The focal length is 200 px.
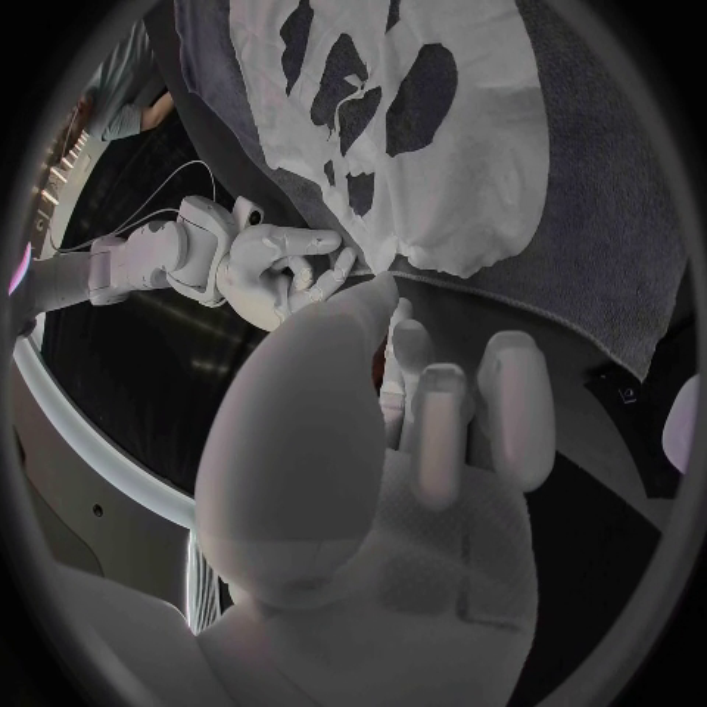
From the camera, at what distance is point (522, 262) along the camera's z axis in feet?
0.250

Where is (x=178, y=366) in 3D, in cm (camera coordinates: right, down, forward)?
(-101.4, 4.7, 88.9)

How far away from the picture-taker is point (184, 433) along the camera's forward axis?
101.6 cm

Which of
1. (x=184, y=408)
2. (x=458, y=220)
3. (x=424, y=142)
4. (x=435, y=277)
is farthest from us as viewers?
(x=184, y=408)

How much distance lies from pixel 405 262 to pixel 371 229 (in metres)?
0.036

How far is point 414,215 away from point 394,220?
20 mm

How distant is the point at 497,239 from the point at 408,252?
70 millimetres

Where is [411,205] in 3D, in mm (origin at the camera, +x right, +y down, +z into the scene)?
(34, -74, 106)

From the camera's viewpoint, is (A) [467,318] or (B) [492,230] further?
(A) [467,318]

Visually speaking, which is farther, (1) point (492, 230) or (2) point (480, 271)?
(2) point (480, 271)

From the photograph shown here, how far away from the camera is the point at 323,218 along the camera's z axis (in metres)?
0.203

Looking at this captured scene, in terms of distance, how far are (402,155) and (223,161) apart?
381 millimetres

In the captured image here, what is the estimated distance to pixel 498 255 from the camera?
0.085m

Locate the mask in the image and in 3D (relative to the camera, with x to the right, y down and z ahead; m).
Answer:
(442, 164), at (0.041, -0.073, 0.073)

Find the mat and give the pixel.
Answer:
[619,251]

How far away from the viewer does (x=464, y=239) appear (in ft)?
0.314

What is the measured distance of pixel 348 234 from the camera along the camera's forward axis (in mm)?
199

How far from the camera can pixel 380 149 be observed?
0.090 m

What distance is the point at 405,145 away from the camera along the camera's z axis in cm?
7.8
